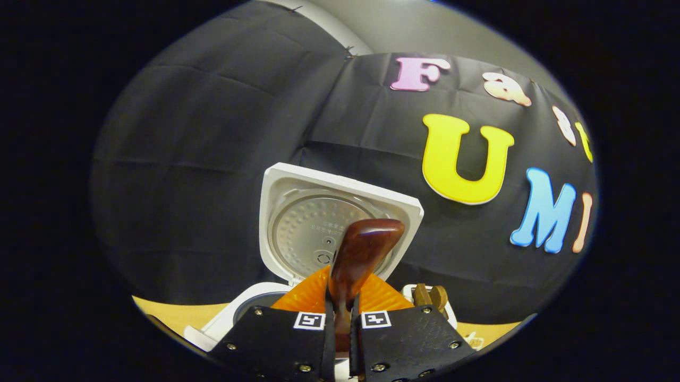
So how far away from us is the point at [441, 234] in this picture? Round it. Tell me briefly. 18 inches.
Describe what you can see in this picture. A black gripper with orange fingers holds a glossy brown object in front of a white appliance with its lid open, with a black backdrop bearing colourful letters behind it.
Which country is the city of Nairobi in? Kenya
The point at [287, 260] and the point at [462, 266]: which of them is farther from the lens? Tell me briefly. The point at [462, 266] sits farther back.
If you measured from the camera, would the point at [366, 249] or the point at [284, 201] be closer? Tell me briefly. The closer one is the point at [366, 249].
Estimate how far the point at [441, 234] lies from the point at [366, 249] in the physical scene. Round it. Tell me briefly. My estimate is 19 inches.
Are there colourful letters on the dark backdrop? Yes, there are.
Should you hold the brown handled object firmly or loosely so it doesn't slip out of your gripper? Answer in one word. Firmly
